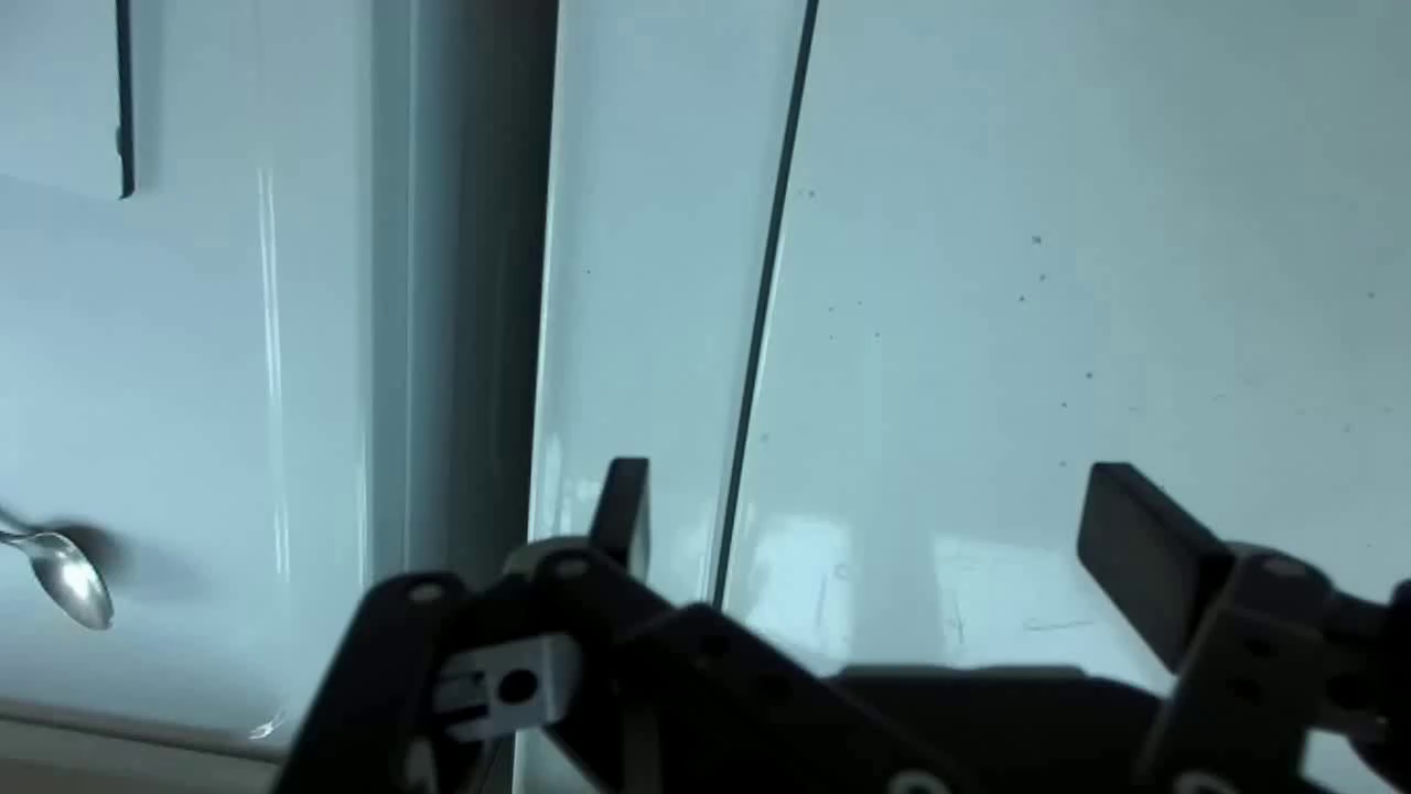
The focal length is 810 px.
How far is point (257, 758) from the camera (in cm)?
39.7
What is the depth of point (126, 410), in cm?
33.2
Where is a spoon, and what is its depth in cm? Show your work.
Pixel: (66, 575)
Opposite edges: (21, 523), (110, 622)
Apparent size = sqrt((110 - 21)**2 + (622 - 523)**2) = 133 px
Real size ~ 5.7 cm
Depth = focal length * real size / apparent size = 810 * 5.7 / 133 = 34.7 cm
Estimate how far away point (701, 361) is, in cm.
30.7
